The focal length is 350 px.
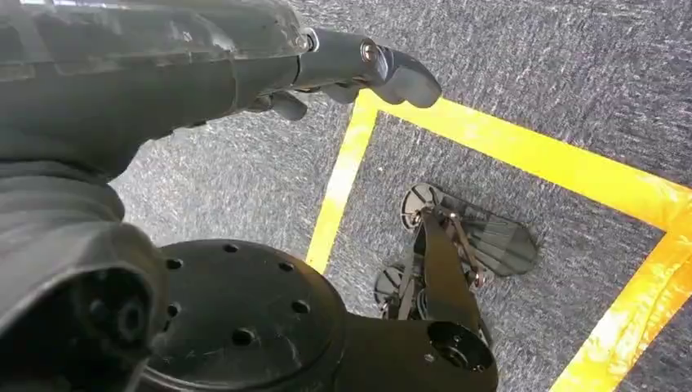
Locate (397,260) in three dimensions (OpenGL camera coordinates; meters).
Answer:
(0.078, -0.108, -0.600)

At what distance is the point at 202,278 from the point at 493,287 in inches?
18.38

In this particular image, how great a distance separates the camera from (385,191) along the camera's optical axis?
588 mm

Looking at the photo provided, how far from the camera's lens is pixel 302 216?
0.719 m

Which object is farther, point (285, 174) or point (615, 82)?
point (285, 174)

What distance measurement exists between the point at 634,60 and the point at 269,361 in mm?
501

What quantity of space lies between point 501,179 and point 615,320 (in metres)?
0.227

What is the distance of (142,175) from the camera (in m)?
1.057

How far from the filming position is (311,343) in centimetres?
12.4

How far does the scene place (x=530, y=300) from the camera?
486 millimetres

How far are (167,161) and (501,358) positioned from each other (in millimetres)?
932

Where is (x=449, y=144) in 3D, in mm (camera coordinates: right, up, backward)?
(143, 79, -517)

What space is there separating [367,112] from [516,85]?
0.233 metres

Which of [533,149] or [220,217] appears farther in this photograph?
[220,217]

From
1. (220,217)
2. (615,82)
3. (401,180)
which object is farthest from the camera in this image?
(220,217)

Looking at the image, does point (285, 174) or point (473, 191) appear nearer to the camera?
point (473, 191)

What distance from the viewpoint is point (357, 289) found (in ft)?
2.153

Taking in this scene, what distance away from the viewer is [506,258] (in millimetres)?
488

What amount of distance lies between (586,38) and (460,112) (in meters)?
0.168

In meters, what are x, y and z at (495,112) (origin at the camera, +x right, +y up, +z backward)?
(0.197, 0.118, -0.479)

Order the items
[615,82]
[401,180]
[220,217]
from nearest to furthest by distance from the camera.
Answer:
[615,82] → [401,180] → [220,217]

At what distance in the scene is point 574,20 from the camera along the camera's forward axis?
42.3 centimetres

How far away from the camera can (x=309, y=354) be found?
12.0 cm
